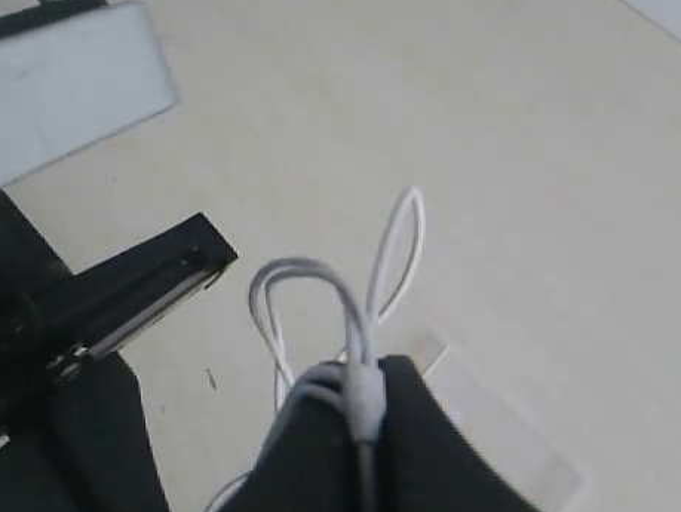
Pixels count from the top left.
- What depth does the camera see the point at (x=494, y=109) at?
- roughly 59.4 cm
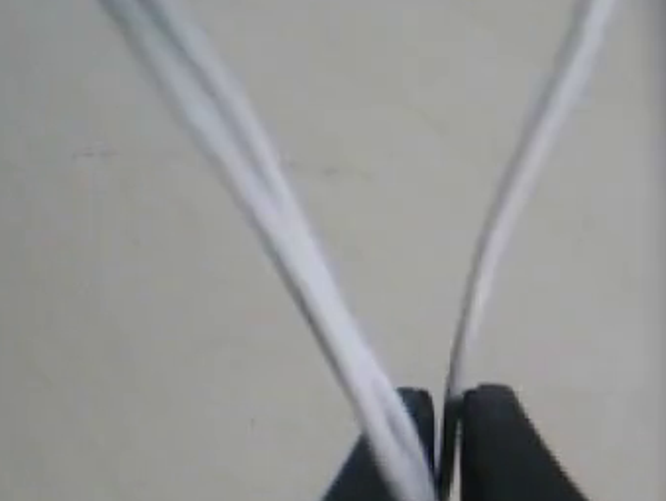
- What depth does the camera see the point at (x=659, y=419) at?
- roughly 36.7 cm
